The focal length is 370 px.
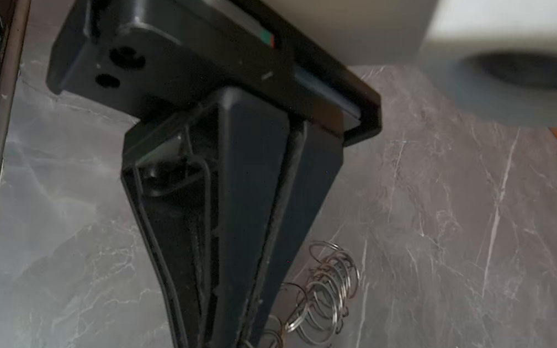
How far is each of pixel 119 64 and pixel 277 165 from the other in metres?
0.044

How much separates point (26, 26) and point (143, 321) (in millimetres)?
290

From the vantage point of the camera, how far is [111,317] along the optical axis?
0.686 feet

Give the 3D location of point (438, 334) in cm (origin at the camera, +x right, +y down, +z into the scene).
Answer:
(12.4, 11.9, 29.0)

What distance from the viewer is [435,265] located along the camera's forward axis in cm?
33.8

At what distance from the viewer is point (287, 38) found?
4.24 inches

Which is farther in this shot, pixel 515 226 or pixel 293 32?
pixel 515 226

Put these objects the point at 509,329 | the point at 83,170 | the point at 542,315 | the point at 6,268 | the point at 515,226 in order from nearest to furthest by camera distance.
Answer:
1. the point at 6,268
2. the point at 83,170
3. the point at 509,329
4. the point at 542,315
5. the point at 515,226

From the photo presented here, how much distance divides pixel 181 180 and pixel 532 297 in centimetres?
37.7

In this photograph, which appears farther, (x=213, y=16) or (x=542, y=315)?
(x=542, y=315)

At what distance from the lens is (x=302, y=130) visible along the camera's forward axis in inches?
4.21

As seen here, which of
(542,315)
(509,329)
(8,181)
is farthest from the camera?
(542,315)

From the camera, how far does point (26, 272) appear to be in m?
0.208

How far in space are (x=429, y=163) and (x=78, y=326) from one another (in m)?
0.384

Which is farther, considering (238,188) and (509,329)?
(509,329)

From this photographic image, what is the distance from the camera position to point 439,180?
0.424 meters

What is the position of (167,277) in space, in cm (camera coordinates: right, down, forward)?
(-3.6, 3.1, 11.3)

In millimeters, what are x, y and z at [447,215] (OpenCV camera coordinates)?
(169, 42, 392)

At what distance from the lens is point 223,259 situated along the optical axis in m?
0.093

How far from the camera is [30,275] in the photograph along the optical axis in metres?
0.207

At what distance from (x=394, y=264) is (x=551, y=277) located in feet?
0.620

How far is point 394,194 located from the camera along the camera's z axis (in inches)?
15.01

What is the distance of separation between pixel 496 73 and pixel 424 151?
40.6 centimetres
